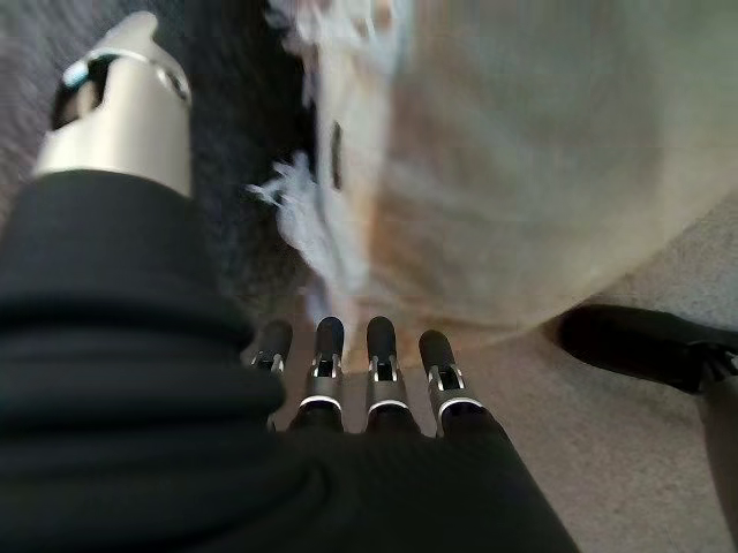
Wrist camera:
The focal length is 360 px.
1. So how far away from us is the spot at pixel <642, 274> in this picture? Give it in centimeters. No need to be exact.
That's 40 cm.
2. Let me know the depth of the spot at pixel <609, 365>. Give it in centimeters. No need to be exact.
Approximately 39 cm.
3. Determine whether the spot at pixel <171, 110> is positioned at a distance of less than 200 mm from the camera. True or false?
true
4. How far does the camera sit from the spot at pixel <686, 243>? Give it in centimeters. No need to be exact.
Around 38 cm.
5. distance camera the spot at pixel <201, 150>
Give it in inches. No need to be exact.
Approximately 8 in.
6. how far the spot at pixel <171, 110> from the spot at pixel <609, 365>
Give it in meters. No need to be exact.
I'd say 0.47 m.
